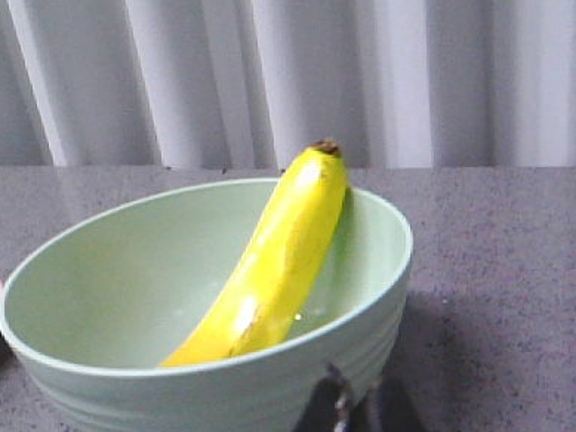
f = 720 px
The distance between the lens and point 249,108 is 76.0cm.
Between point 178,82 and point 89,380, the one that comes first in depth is point 89,380.
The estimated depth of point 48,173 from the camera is 83.6cm.
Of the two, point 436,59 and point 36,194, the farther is point 36,194.
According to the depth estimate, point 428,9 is 64.1cm from the camera.
